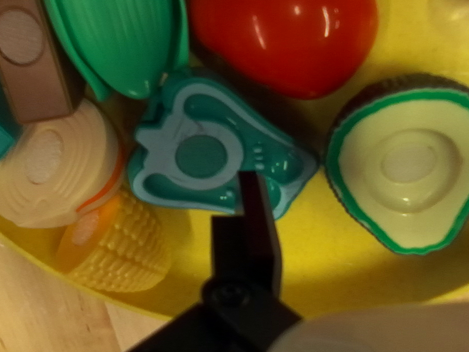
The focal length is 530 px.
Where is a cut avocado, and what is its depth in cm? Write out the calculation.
Position in the image: (410, 163)
Edge pixels: (365, 226), (457, 83)
Span in the image = sqrt((457 - 365)**2 + (226 - 83)**2) = 170 px
Physical span ~ 5.2 cm
Depth = focal length * physical span / span in the image = 530 * 5.2 / 170 = 16.2 cm
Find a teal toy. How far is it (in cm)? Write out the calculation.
Position in the image: (201, 156)
Edge pixels: (180, 208), (253, 110)
Span in the image = sqrt((253 - 180)**2 + (208 - 110)**2) = 122 px
Physical span ~ 4.1 cm
Depth = focal length * physical span / span in the image = 530 * 4.1 / 122 = 17.8 cm
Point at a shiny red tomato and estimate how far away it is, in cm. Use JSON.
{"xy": [281, 8], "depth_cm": 14.3}
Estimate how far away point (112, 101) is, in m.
0.18
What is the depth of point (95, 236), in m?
0.18
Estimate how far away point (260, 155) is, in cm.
17.0
